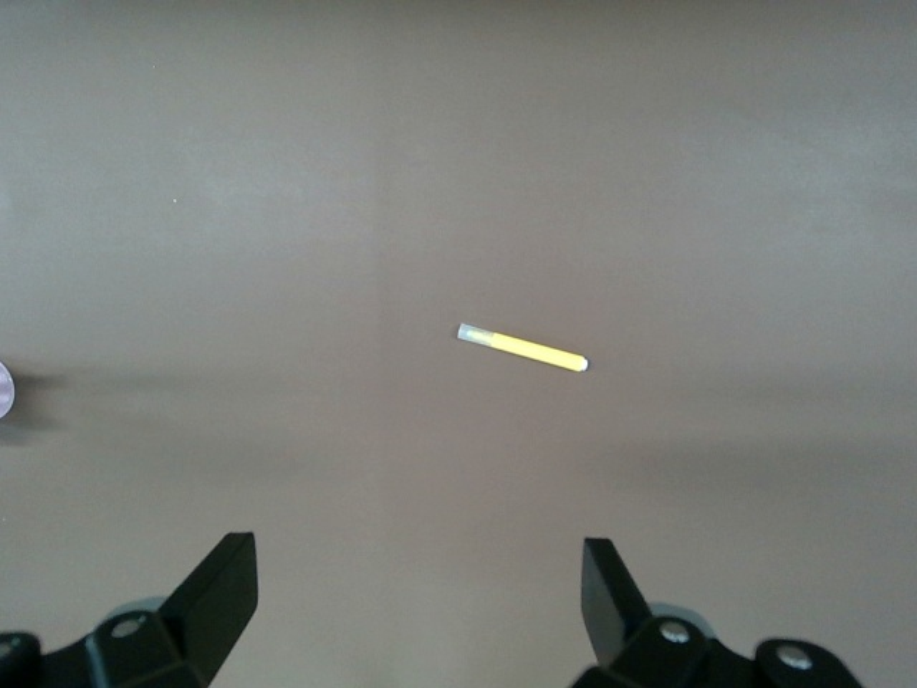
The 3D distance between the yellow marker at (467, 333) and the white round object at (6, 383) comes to 20.5 in.
